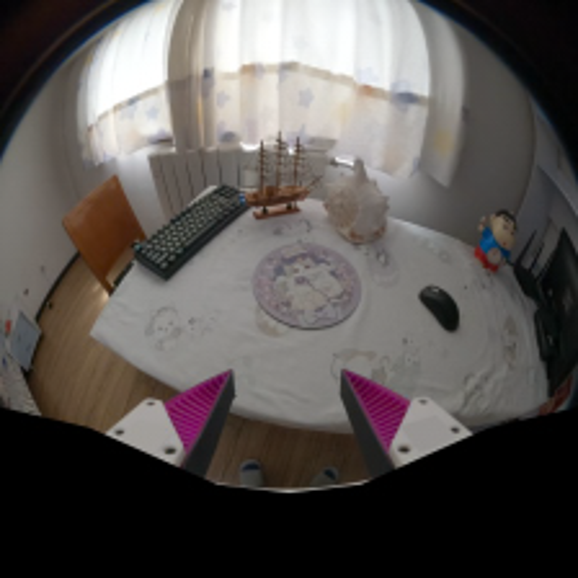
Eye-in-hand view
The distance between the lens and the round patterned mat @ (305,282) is 45.8 cm.
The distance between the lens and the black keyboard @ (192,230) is 49.2 cm.
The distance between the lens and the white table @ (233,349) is 36.1 cm.
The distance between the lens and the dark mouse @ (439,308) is 41.1 cm.
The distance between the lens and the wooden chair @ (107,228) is 70.5 cm.
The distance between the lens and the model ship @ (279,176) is 51.6 cm.
